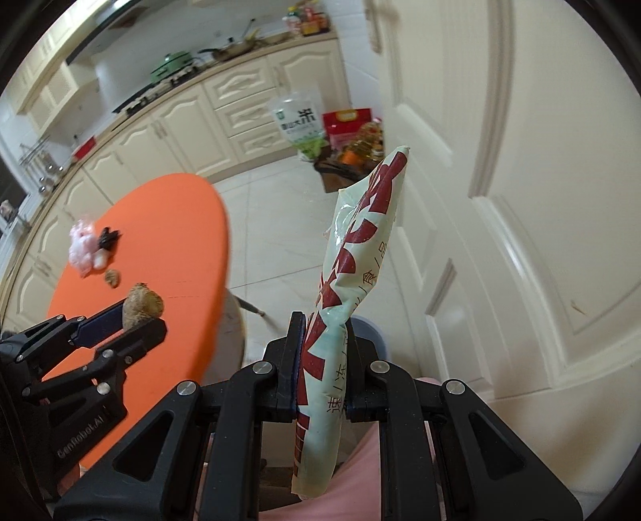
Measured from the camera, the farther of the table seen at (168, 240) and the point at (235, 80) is the point at (235, 80).
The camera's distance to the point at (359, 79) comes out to 100.9 cm.
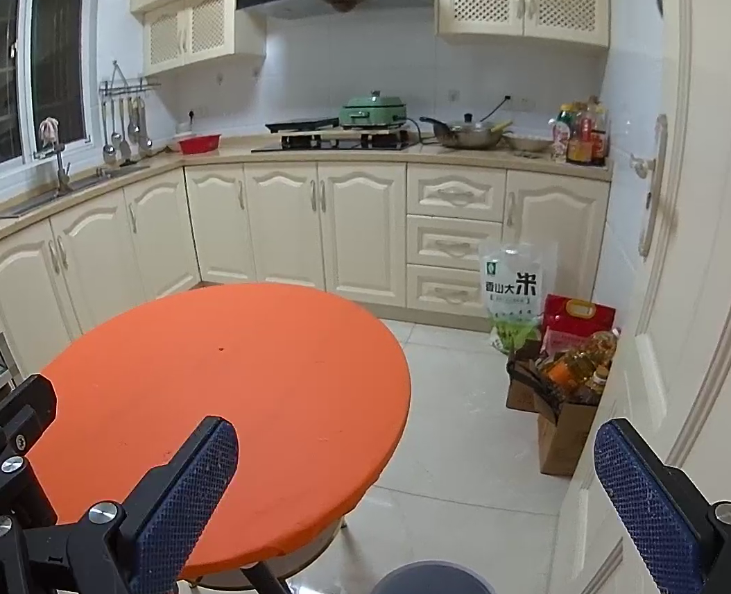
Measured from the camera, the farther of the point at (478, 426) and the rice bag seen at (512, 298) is the rice bag seen at (512, 298).
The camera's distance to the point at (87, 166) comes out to 210.3 cm.
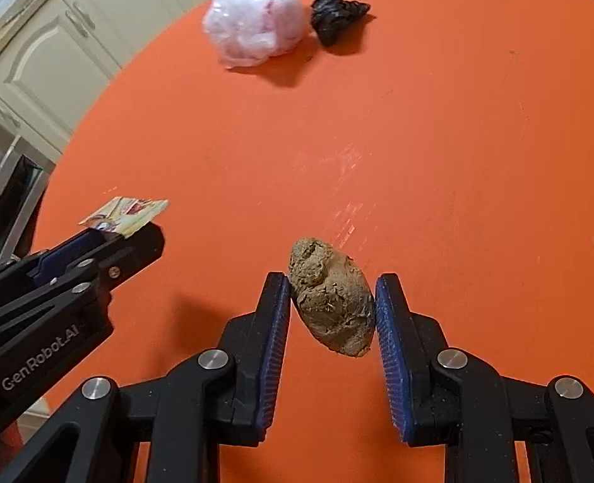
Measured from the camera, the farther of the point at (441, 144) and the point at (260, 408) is the point at (441, 144).
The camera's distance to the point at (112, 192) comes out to 33.7 cm.
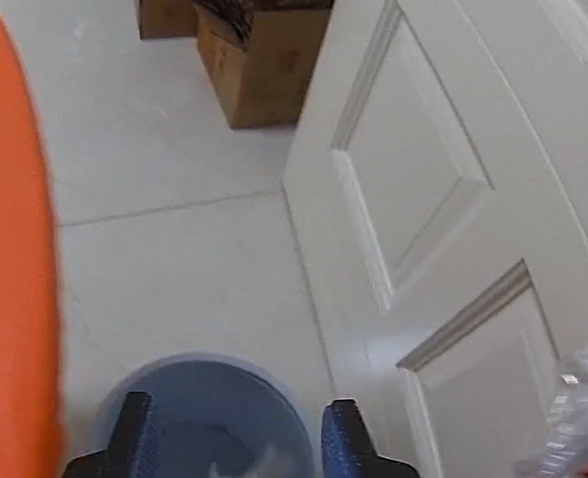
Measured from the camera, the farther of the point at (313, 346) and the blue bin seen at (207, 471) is the point at (313, 346).
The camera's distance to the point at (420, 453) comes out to 61.8 cm.
